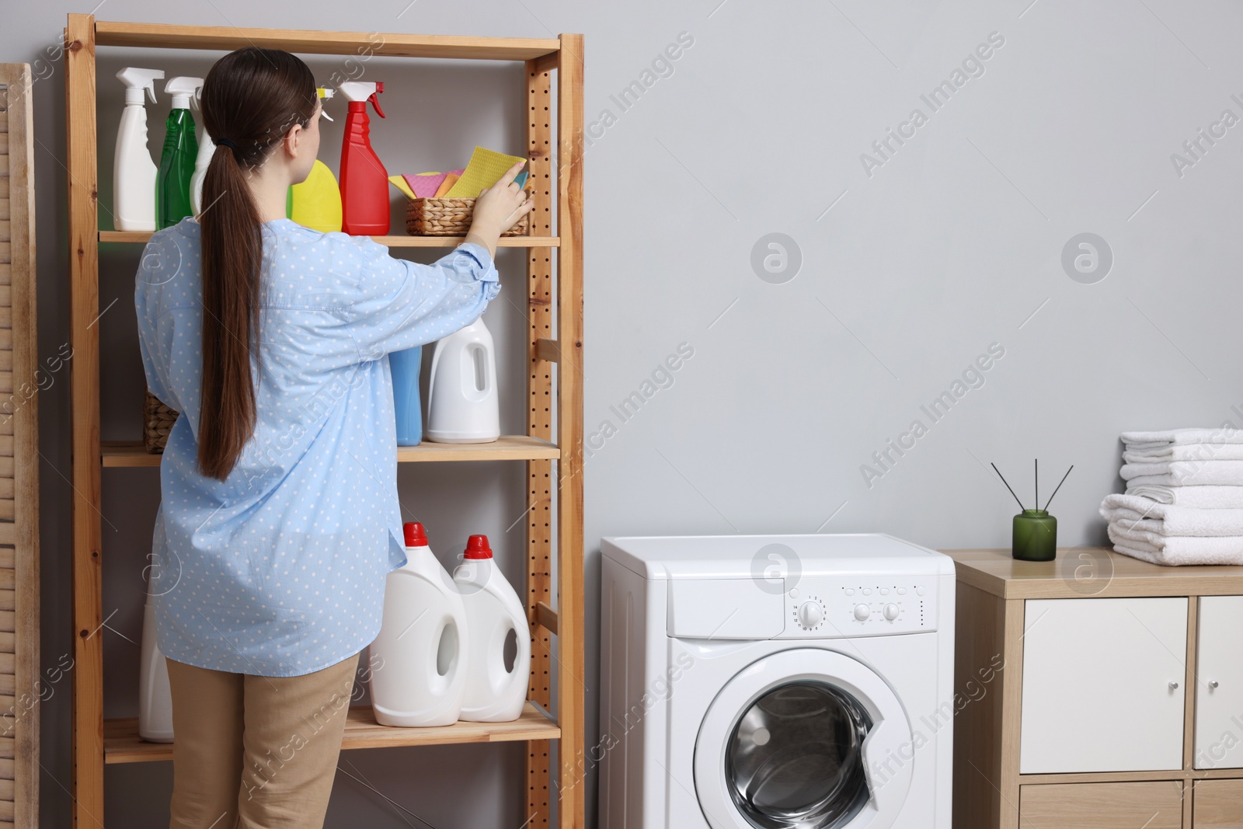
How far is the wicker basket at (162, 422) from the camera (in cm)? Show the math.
Endpoints: (157, 398), (150, 454)
Actual size ≈ 10.8 cm
Apparent size = sqrt((157 - 150)^2 + (454 - 398)^2) = 56 px
Focal length ≈ 3360 px
Distance from the camera = focal length * actual size / apparent size = 3360 * 10.8 / 56 = 648.0 cm
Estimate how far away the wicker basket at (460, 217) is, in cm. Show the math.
Endpoints: (406, 217), (527, 217)
Actual size ≈ 23.4 cm
Apparent size = 527 - 406 = 121 px
Distance from the camera = focal length * actual size / apparent size = 3360 * 23.4 / 121 = 649.8 cm
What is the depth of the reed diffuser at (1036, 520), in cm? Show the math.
Endpoints: (1036, 458), (1036, 561)
Actual size ≈ 21.1 cm
Apparent size = 561 - 458 = 103 px
Distance from the camera = focal length * actual size / apparent size = 3360 * 21.1 / 103 = 688.3 cm
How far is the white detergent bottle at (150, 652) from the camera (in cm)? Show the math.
Endpoints: (153, 569), (153, 742)
Actual size ≈ 33.4 cm
Apparent size = 742 - 569 = 173 px
Distance from the camera = focal length * actual size / apparent size = 3360 * 33.4 / 173 = 648.7 cm
